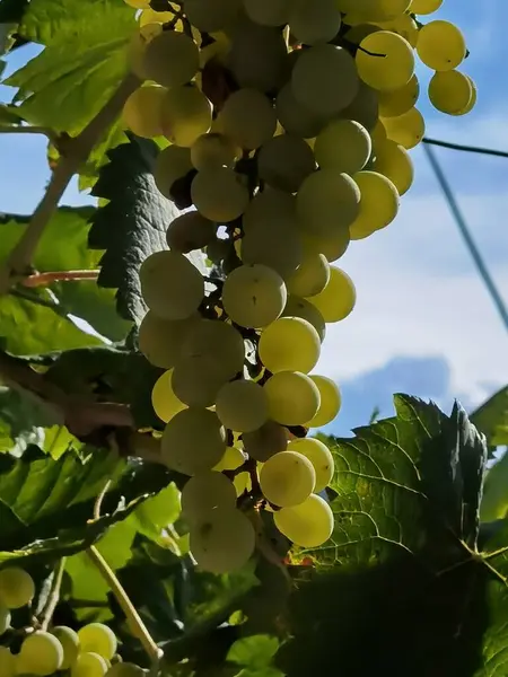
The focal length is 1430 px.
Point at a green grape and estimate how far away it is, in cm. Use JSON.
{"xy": [325, 79], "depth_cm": 34.8}
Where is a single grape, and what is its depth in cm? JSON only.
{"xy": [222, 541], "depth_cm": 34.2}
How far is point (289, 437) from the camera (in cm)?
36.6
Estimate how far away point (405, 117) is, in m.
0.403
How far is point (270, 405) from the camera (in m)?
0.351
